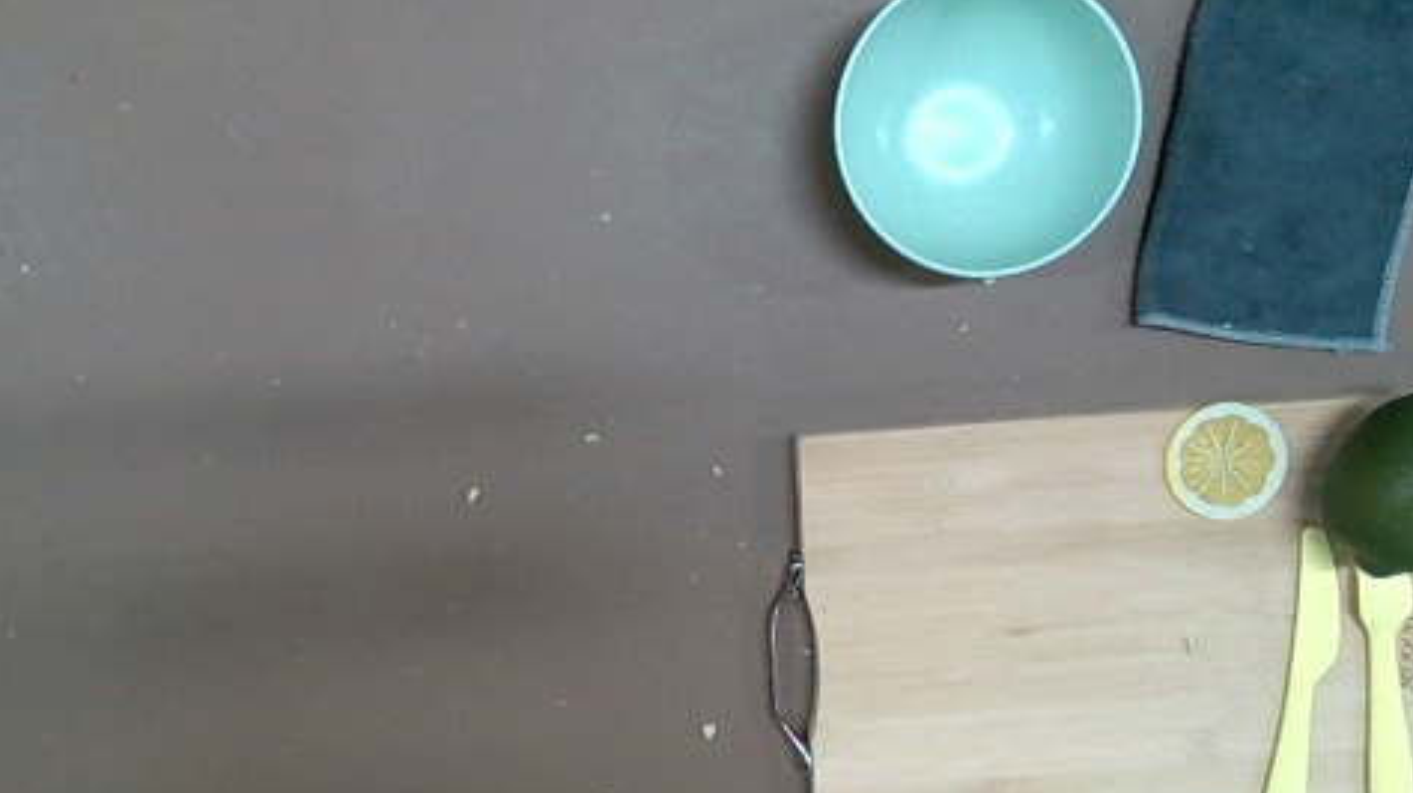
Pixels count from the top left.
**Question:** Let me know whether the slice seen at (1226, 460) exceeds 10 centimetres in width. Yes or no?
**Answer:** No

